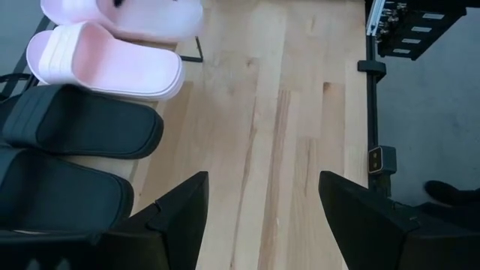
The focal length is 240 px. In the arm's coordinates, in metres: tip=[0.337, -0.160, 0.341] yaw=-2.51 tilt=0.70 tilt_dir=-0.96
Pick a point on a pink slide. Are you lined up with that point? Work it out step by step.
Pink slide: at (77, 55)
Going straight down, the gripper lands at: (245, 215)
Error right in the image ≈ -0.234 m
Error up in the image ≈ 0.198 m
Image right, in the arm's axes = (cos(yaw), sin(yaw)) = (cos(-2.51), sin(-2.51)) = (-0.807, -0.590)
Image up, in the arm's axes = (-sin(yaw), cos(yaw)) = (0.590, -0.807)
Move = error right · image right + error up · image up = -0.234 · (-0.807, -0.590) + 0.198 · (0.590, -0.807) = (0.306, -0.022) m
New position = tip + move = (0.337, -0.160) + (0.306, -0.022) = (0.643, -0.182) m
Length of the move = √(0.306² + (-0.022)²) = 0.307 m
Lined up (within 0.02 m)? 0.307 ≥ 0.02, so no
